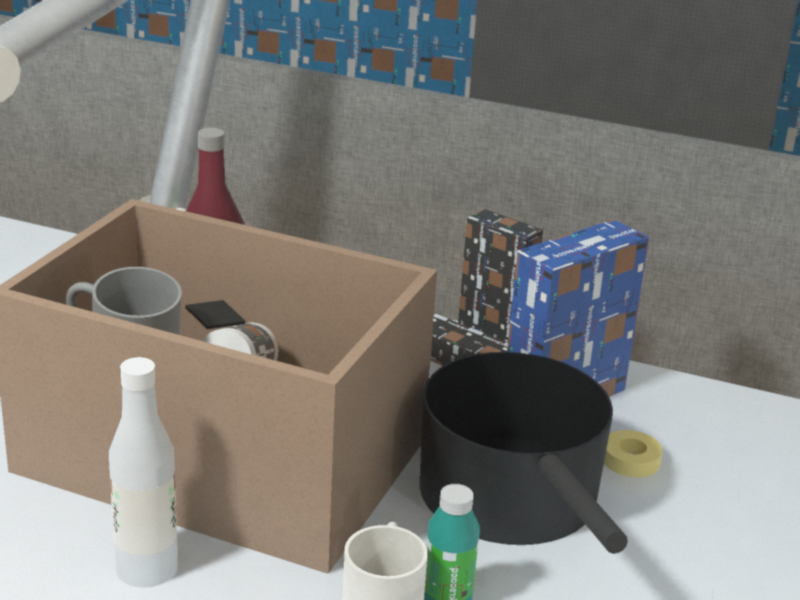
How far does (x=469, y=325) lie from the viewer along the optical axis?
5.636ft

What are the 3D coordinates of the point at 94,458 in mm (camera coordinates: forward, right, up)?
(1365, -315, -163)

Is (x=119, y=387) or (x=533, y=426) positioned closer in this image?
(x=119, y=387)

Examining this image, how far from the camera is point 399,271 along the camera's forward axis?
1422 mm

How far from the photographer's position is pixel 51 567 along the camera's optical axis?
1294mm

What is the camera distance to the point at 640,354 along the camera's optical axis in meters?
1.936

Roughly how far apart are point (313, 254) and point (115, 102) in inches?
29.81

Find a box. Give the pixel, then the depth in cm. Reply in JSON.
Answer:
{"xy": [492, 270], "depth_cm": 166.1}

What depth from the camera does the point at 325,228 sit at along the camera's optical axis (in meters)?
2.036

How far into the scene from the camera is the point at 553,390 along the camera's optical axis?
1.484 metres

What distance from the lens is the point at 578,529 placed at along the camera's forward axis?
1390 mm

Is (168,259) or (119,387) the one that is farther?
(168,259)

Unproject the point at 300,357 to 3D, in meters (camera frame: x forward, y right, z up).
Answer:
(1.523, -0.114, -0.066)

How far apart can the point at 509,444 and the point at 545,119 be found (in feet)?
1.725

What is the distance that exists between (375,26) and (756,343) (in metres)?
2.259

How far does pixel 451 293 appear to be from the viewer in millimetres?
2006

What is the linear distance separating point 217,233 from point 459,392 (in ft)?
1.069
